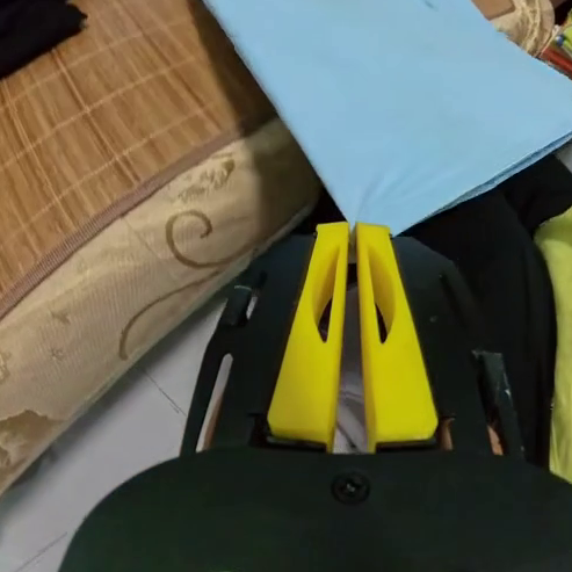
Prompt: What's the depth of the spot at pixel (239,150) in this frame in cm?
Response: Roughly 29.4 cm.

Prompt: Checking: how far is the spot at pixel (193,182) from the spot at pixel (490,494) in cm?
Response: Roughly 29.2 cm.

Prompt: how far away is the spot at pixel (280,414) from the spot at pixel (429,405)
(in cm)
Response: Roughly 3.2 cm.

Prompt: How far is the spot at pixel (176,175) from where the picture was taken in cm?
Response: Roughly 27.4 cm.

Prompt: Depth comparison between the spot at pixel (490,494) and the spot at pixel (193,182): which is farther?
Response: The spot at pixel (193,182).

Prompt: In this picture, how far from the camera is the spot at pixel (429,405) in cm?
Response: Roughly 6.5 cm.

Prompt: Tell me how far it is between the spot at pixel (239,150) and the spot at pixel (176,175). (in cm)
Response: Roughly 6.5 cm.

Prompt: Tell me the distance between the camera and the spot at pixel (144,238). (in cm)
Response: Roughly 26.8 cm.

